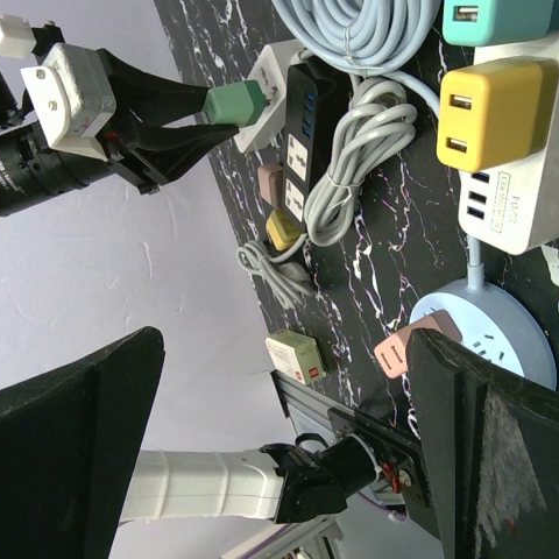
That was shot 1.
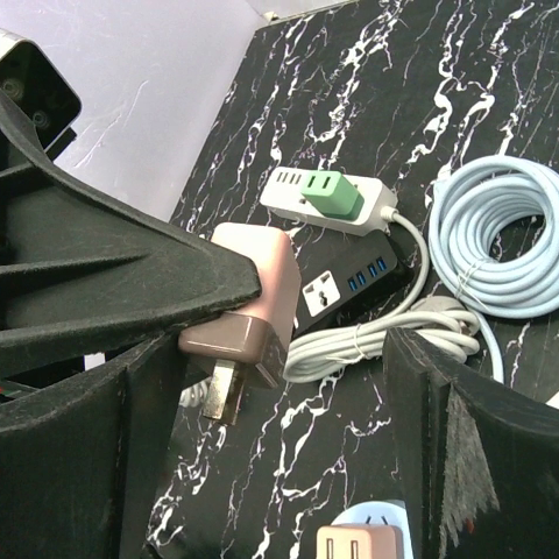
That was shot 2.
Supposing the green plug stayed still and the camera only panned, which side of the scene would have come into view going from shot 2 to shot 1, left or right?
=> right
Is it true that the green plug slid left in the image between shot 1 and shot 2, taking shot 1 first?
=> no
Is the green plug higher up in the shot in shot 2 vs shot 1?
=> no
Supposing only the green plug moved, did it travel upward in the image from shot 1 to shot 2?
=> no
